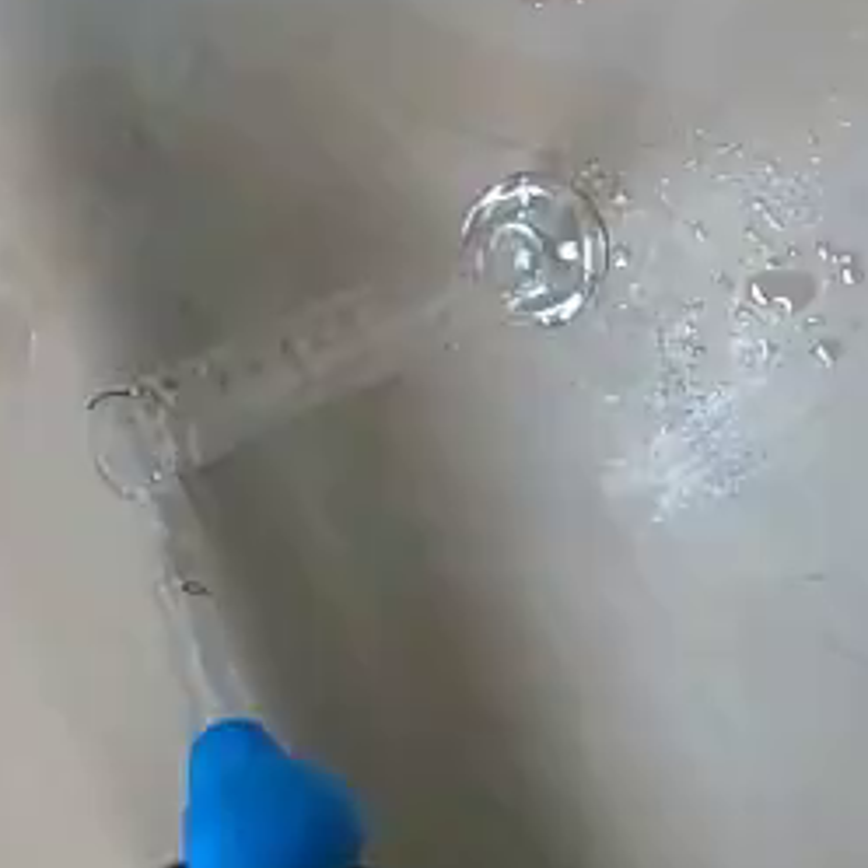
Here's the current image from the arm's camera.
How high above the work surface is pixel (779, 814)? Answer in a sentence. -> Measured up from the work surface, pixel (779, 814) is at 0.0 inches.
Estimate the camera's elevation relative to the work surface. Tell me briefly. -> The camera is 18.7 inches above the work surface.
